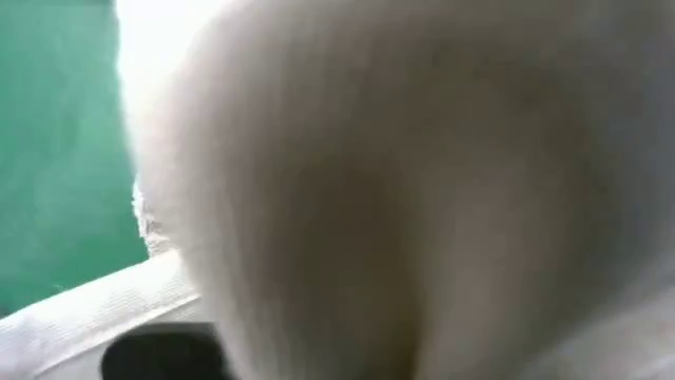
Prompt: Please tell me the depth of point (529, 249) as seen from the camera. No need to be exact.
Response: 5 inches

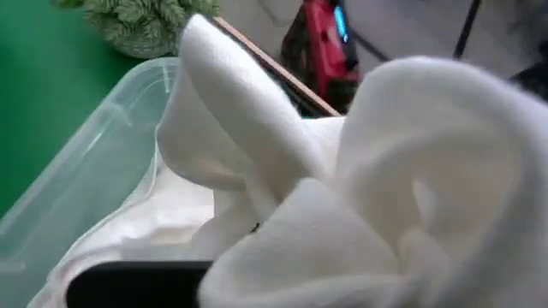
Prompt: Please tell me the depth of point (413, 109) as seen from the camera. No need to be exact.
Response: 3 inches

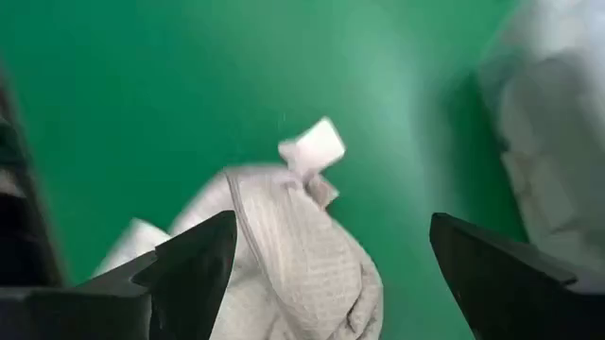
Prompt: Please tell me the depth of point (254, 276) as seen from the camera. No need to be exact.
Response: 9 inches

